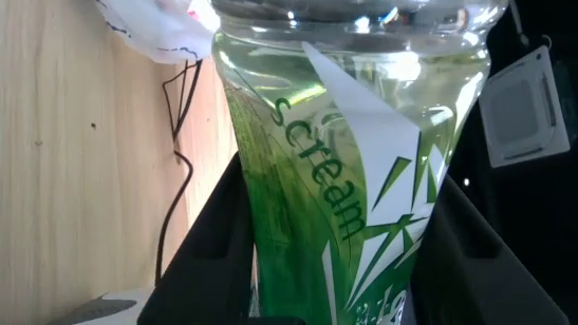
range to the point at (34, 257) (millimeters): 153
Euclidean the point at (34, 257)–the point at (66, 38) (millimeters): 128
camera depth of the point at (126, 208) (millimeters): 269
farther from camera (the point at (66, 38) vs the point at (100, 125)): point at (100, 125)
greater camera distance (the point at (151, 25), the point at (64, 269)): point at (151, 25)
